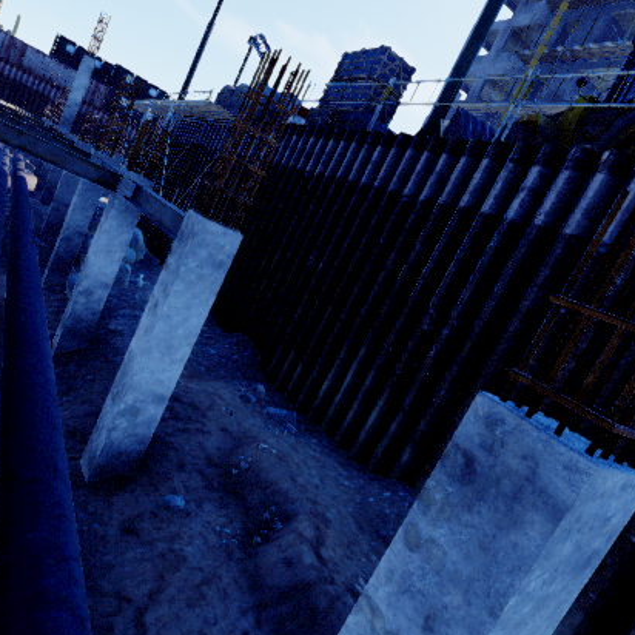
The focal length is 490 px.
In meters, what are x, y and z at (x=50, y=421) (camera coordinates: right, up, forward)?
(-3.10, -1.20, 5.42)

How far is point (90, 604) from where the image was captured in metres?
4.80

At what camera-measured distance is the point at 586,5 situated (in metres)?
35.2

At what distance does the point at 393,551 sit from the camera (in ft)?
8.63

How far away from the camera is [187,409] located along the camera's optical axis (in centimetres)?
876

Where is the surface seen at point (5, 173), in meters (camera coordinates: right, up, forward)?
(-14.22, 6.55, 21.24)

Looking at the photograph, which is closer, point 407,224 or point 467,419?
point 467,419

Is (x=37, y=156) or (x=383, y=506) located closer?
(x=383, y=506)

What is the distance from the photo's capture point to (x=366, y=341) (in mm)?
9648

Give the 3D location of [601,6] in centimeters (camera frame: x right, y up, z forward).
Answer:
(1951, 2153, 3636)

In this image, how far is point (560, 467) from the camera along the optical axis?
2.16 m

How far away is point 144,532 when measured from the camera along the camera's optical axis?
5.84 meters

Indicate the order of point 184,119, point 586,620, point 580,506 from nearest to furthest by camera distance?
point 580,506 < point 586,620 < point 184,119

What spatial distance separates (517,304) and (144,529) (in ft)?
20.0

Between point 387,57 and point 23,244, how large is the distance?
35.6 feet

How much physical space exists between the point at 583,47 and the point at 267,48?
2533 centimetres

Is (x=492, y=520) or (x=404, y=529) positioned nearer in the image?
(x=492, y=520)

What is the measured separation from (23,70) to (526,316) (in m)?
51.9

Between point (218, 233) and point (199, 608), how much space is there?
4.22 metres

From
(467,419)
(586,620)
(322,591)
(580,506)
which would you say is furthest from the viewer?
(586,620)

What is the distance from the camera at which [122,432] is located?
21.2 ft

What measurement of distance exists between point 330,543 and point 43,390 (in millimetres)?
4064

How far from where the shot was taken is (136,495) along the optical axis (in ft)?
20.9
